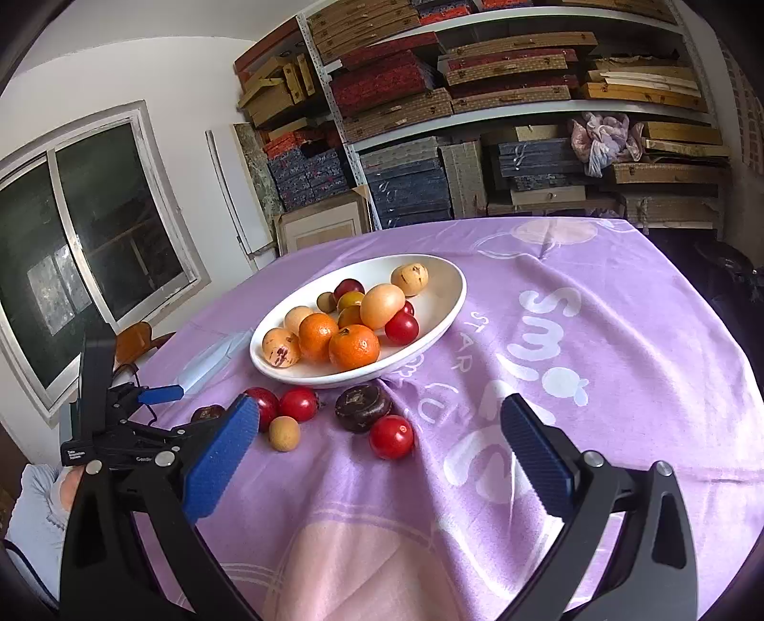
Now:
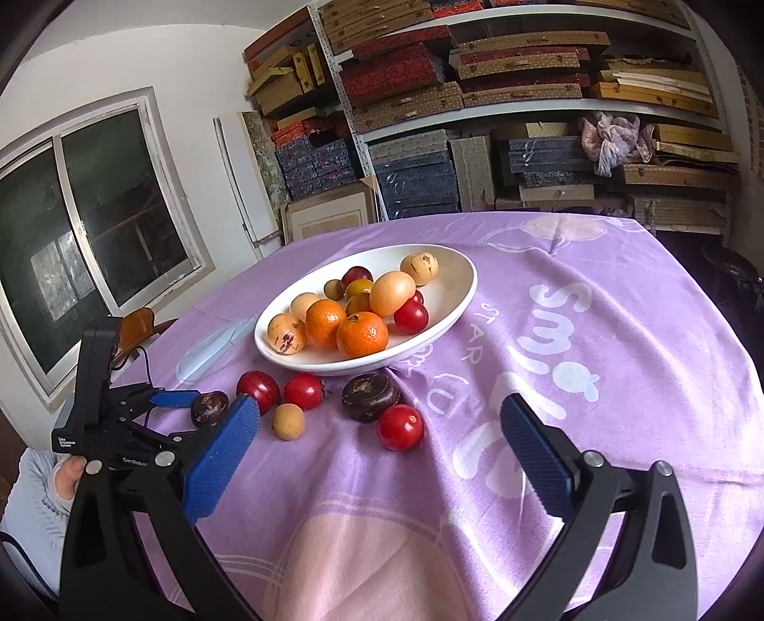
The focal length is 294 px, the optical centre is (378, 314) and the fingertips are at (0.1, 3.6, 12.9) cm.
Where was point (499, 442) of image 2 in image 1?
[490, 448]
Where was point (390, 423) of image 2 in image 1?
[381, 433]
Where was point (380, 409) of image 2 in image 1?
[372, 420]
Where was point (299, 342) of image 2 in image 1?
[293, 355]
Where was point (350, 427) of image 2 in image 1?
[344, 437]
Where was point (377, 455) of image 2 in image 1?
[370, 464]
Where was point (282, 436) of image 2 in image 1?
[278, 447]
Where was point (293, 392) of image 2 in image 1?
[289, 405]
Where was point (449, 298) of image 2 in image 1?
[440, 307]
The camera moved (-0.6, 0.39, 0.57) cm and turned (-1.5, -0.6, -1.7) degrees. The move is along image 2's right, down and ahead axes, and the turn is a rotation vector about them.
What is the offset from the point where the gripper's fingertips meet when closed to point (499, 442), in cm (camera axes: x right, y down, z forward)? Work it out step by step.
In image 1: (490, 448)
Lens distortion: too large to triangulate
Depth by eye ≈ 16.3 cm
Right of the camera ≈ 7.7 cm
Down from the camera ≈ 8.2 cm
From the fingertips = (right, down, depth) - fingertips = (7.7, 8.2, 16.3) - (0.1, 3.6, 12.9) = (7.6, 4.6, 3.4) cm
Would closing now pinch that exact spot? no
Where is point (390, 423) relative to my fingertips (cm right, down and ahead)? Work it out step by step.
In image 1: (381, 433)
Lens distortion: small
Corrected for the turn = (381, 433) rotated by (1.5, 0.6, 1.7) degrees = (381, 424)
Parallax in x = 381 - 390 = -9 px, too small to triangulate
Depth by eye ≈ 17.4 cm
Right of the camera ≈ 0.7 cm
Down from the camera ≈ 6.8 cm
From the fingertips = (right, down, depth) - fingertips = (0.7, 6.8, 17.4) - (0.1, 3.6, 12.9) = (0.6, 3.2, 4.5) cm
Would closing now pinch that exact spot? no
